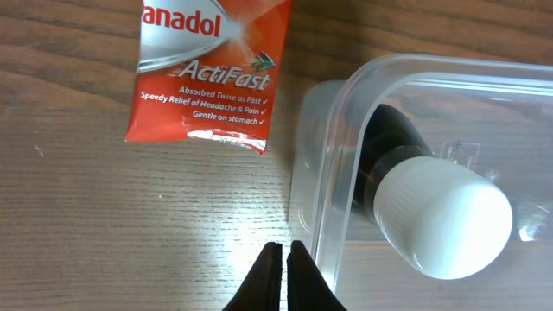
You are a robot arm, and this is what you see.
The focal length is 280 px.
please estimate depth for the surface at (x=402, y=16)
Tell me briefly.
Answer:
The z-distance from the camera to the surface at (x=402, y=16) is 16.6 centimetres.
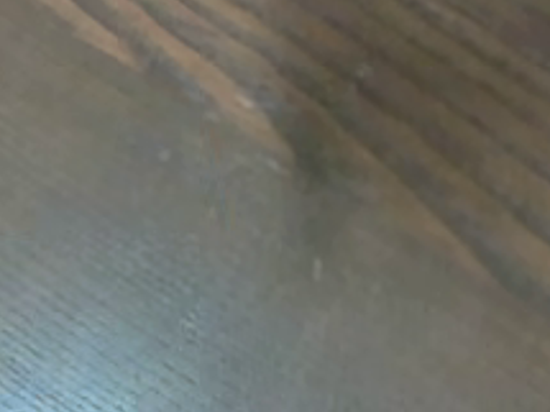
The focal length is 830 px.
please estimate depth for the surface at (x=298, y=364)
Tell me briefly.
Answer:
The z-distance from the camera to the surface at (x=298, y=364) is 27.4 centimetres.
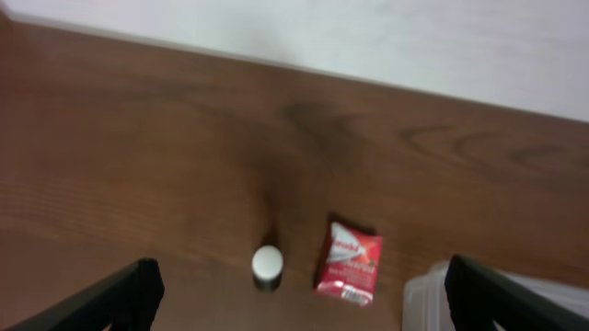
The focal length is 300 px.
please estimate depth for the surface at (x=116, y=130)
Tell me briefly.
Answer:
The z-distance from the camera to the surface at (x=116, y=130) is 46.0 centimetres.
